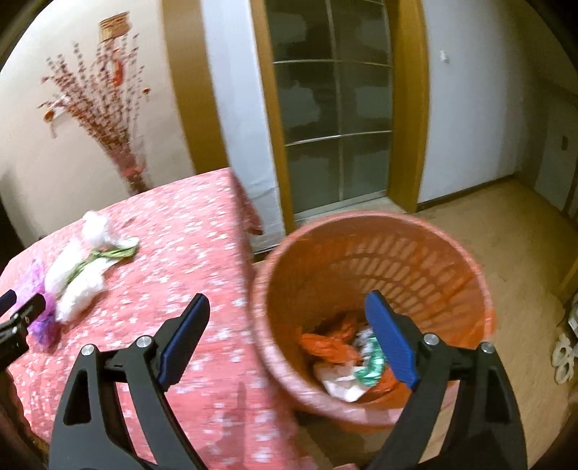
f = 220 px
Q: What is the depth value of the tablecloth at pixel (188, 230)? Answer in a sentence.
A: Measured from the camera, the tablecloth at pixel (188, 230) is 314 mm away.
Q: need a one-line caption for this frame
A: Two black grippers reach toward a cloth-covered table and a round reddish-brown tub with a few items inside.
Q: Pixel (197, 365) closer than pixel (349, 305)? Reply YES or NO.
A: YES
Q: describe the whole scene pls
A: A table with a pink and white patterned cloth stands on the left, with some white, purple and green items at its far left side. Next to it is a round reddish-brown tub holding orange, white and green items. Black gripper fingers come in from the bottom, and a wood-framed glass panel and pale walls are behind.
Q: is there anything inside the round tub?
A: Yes, a few items.
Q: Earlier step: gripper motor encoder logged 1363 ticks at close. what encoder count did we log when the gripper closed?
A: 1363 ticks
